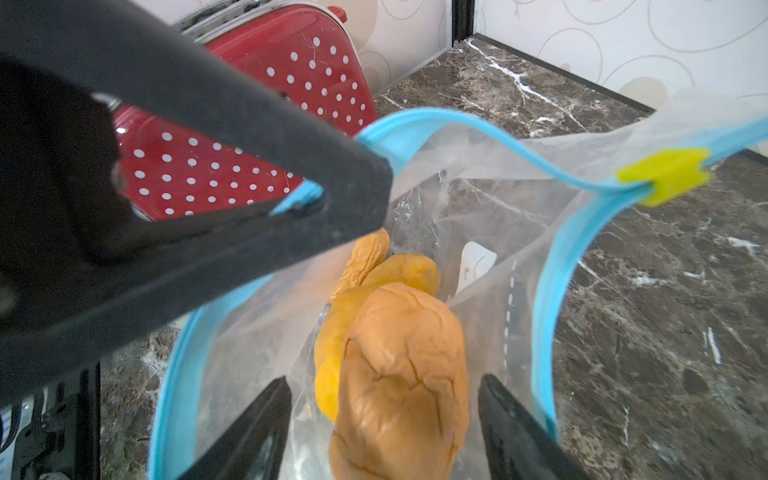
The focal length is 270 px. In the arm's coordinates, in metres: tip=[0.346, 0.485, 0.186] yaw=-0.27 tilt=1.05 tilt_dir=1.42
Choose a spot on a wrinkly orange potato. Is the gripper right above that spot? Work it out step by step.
Wrinkly orange potato: pixel (403, 415)
Where the gripper would land: (386, 392)
Error right in the image ≈ 0.006 m
Error up in the image ≈ -0.007 m
Image right, in the arm's axes = (cos(yaw), sin(yaw)) = (cos(-0.27), sin(-0.27)) = (0.964, -0.267)
Image up, in the arm's axes = (-sin(yaw), cos(yaw)) = (0.267, 0.964)
Move = error right × image right + error up × image up = 0.006 × (0.964, -0.267) + (-0.007) × (0.267, 0.964) = (0.004, -0.008) m
Goal = tip + move = (0.346, 0.485) + (0.004, -0.008) = (0.350, 0.477) m
Distance to move = √(0.004² + (-0.008)²) = 0.009 m
Lined up (within 0.02 m)? 0.009 < 0.02, so yes
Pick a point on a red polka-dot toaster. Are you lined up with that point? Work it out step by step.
Red polka-dot toaster: pixel (284, 42)
Where the gripper would land: (386, 392)
Error right in the image ≈ -0.082 m
Error up in the image ≈ 0.237 m
Image right, in the arm's axes = (cos(yaw), sin(yaw)) = (cos(-0.27), sin(-0.27)) = (0.964, -0.267)
Image up, in the arm's axes = (-sin(yaw), cos(yaw)) = (0.267, 0.964)
Move = error right × image right + error up × image up = -0.082 × (0.964, -0.267) + 0.237 × (0.267, 0.964) = (-0.016, 0.250) m
Goal = tip + move = (0.346, 0.485) + (-0.016, 0.250) = (0.330, 0.735) m
Distance to move = √((-0.016)² + 0.250²) = 0.251 m
Lined up (within 0.02 m)? 0.251 ≥ 0.02, so no
